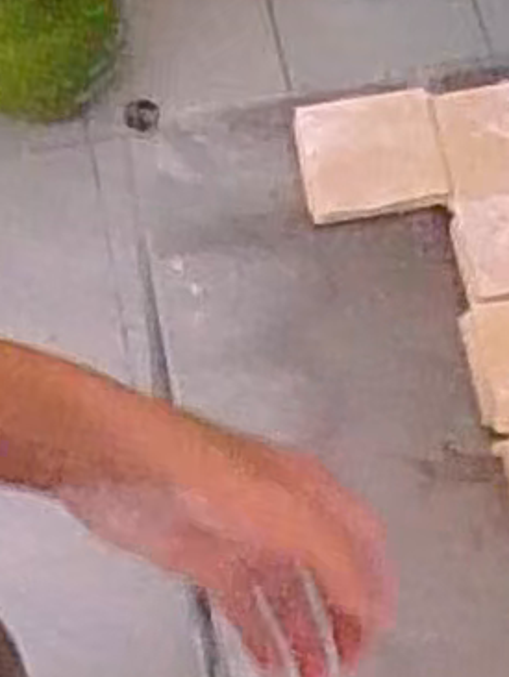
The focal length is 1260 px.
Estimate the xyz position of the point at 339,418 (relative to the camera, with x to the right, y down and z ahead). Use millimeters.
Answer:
(54, 52, 813)

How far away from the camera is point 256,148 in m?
0.867

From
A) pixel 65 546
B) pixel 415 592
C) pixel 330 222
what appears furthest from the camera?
pixel 65 546

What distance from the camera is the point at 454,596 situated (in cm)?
76.6

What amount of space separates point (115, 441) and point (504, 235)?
433 millimetres

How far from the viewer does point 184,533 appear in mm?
476

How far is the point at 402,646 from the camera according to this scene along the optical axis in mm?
749

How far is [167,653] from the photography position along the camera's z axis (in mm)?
1516

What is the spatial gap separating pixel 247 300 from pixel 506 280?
0.544 ft

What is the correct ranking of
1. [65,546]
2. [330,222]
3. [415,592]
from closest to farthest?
[415,592] < [330,222] < [65,546]

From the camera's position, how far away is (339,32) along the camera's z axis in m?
2.045

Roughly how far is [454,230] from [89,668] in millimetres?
903

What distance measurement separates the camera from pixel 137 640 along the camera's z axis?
59.83 inches

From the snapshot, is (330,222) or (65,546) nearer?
(330,222)

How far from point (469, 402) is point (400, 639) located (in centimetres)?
15.5

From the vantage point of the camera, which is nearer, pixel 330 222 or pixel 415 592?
pixel 415 592

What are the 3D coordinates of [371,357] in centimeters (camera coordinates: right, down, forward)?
(7.4, 1.3, 81.6)

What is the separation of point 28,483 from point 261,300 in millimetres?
372

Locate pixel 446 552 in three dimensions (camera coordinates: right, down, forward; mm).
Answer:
(117, 131, 776)

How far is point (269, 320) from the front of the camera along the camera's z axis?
32.50 inches

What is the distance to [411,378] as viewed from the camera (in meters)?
0.811

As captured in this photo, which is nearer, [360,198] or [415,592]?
[415,592]

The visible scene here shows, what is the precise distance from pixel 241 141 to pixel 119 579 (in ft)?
2.615
